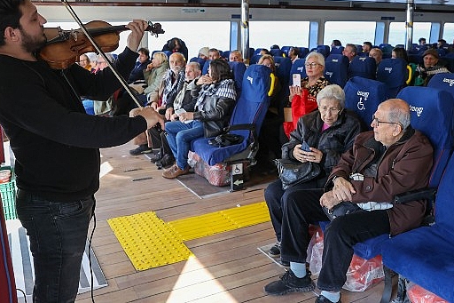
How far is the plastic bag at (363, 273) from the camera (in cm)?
260.9
